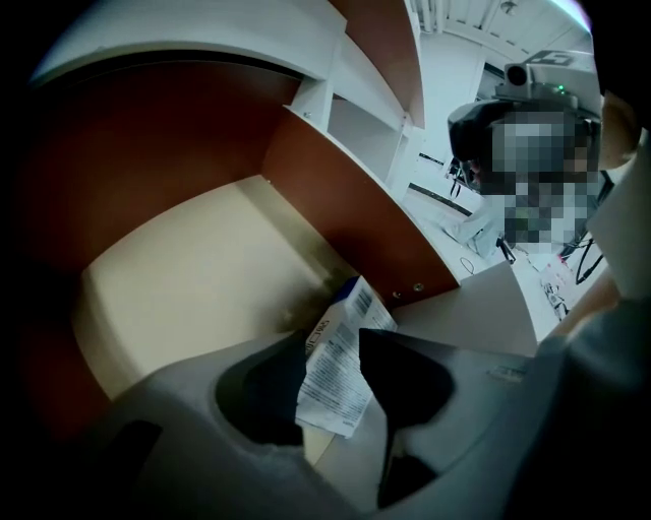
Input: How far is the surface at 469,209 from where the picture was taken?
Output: Approx. 1901 mm.
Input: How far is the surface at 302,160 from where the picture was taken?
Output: Approx. 156 mm.
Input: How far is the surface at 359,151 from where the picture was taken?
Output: Approx. 537 mm.
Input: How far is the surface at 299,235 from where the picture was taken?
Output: Approx. 188 mm.
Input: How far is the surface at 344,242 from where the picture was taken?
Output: Approx. 190 mm.
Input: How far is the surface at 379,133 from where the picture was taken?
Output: Approx. 459 mm.
